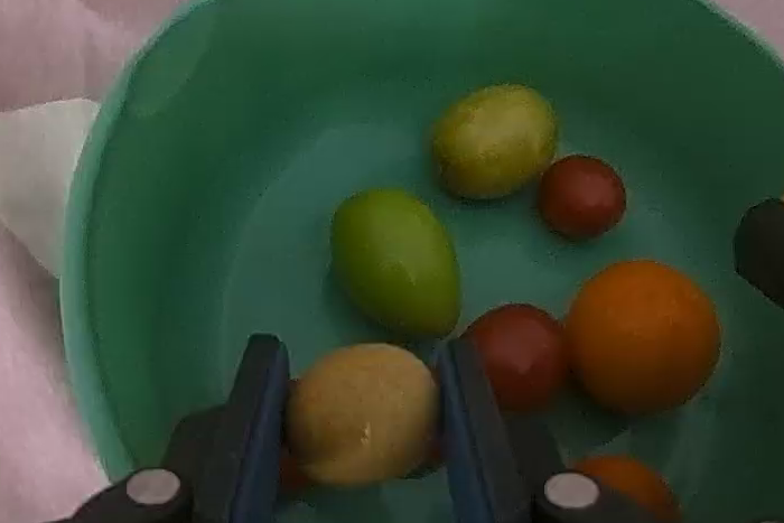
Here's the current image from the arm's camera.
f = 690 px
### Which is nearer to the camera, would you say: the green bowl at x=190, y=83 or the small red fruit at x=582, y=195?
The green bowl.

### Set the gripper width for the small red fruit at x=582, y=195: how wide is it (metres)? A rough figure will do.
0.03 metres.

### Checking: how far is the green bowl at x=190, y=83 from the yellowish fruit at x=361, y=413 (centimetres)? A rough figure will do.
9 centimetres.

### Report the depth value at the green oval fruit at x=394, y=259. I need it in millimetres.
179 millimetres.

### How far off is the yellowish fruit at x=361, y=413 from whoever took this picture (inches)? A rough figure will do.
4 inches.

